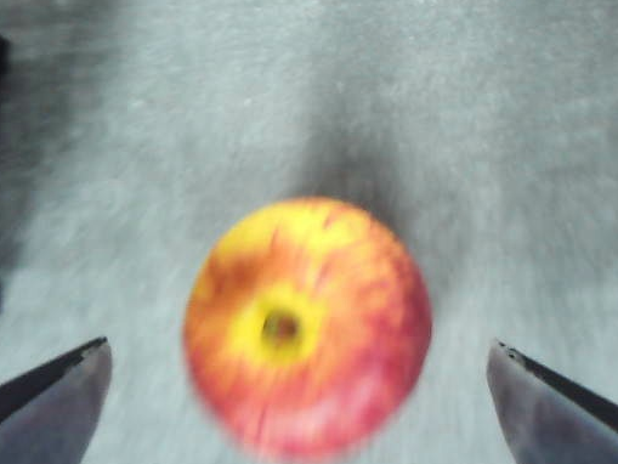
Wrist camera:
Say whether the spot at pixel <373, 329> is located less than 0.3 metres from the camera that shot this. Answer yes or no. yes
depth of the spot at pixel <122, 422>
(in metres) 0.220 metres
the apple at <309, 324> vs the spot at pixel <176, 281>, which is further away the spot at pixel <176, 281>
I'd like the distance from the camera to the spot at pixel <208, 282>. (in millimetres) 156 millimetres
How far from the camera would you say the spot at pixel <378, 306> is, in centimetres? 14.0 centimetres
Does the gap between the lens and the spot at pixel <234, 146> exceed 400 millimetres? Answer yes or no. no
